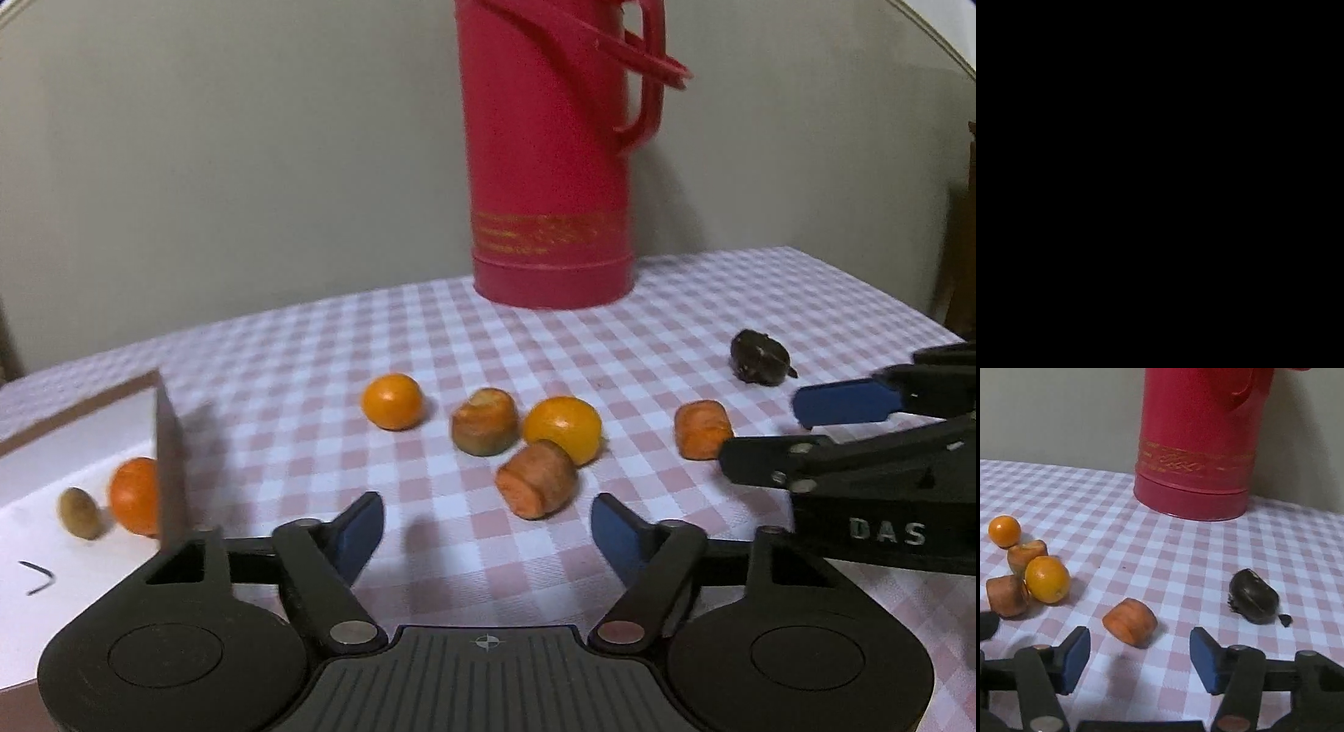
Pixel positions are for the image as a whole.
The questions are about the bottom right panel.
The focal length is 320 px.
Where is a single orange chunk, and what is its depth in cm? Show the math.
Pixel: (1129, 621)
Opposite edges: (1112, 608), (1152, 637)
Size in the image = √((1152 − 1112)² + (637 − 608)²) = 49 px
True size ≈ 3.2 cm
Depth = focal length × true size / size in the image = 320 × 3.2 / 49 = 20.9 cm
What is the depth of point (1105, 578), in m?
0.261
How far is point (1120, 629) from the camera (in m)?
0.191
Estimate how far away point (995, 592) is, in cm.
19.6
